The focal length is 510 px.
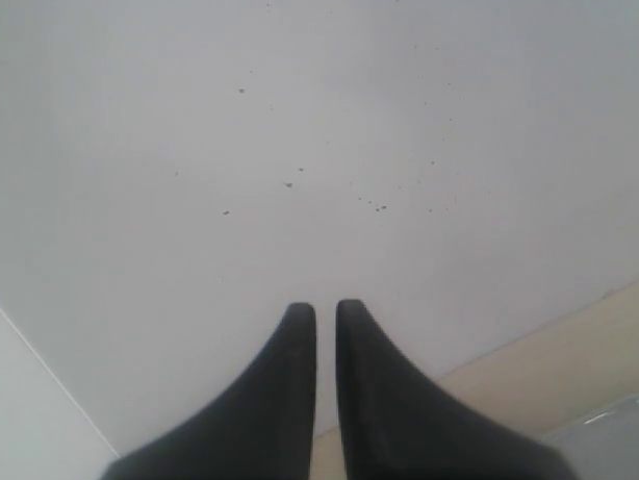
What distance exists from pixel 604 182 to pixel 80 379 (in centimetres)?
78.8

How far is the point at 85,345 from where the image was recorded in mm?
700

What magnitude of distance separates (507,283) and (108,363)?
585 mm

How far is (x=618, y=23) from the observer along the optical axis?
0.669 metres

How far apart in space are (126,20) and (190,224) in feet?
0.824

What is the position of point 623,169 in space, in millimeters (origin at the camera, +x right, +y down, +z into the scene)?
(440, -103, 742)

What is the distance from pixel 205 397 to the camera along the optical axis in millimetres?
760

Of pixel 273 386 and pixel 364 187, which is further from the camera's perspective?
pixel 364 187

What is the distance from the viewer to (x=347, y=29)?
24.35 inches

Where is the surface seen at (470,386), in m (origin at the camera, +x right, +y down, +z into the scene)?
(0.232, 0.224, 0.799)

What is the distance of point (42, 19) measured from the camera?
0.562 meters

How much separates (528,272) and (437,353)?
0.186 meters

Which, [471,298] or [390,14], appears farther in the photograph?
[471,298]

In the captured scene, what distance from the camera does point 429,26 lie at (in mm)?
633

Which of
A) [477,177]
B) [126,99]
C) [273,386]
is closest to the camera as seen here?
[273,386]

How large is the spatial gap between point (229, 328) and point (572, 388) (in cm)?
48.2

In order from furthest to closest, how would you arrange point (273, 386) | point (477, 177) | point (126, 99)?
point (477, 177) → point (126, 99) → point (273, 386)

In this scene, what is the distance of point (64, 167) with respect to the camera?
2.030 feet

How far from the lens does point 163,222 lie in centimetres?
66.1

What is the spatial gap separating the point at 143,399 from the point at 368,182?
441 mm

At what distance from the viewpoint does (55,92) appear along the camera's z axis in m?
0.589

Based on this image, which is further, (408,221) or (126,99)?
(408,221)

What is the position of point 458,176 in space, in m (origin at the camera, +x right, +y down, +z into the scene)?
(0.192, -0.088, 0.706)
